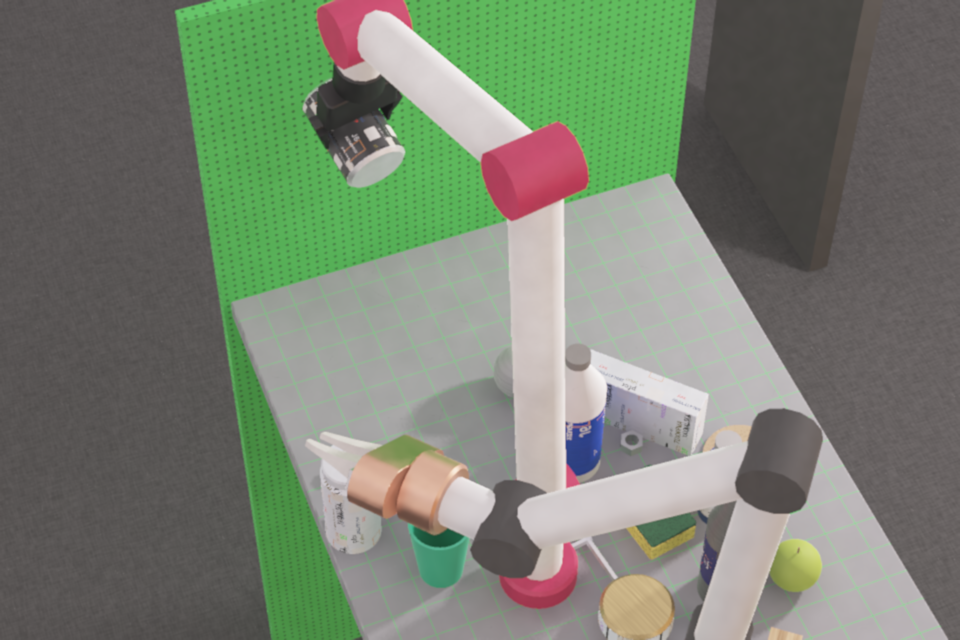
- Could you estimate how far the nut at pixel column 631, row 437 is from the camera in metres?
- 2.51 m, roughly.
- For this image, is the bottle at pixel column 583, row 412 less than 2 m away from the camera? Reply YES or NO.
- NO.
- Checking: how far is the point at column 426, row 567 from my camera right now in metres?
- 2.35 m, roughly.
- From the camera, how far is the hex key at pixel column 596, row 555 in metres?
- It's 2.41 m away.
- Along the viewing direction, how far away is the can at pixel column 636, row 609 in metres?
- The depth is 2.33 m.
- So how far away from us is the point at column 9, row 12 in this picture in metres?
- 4.33 m.
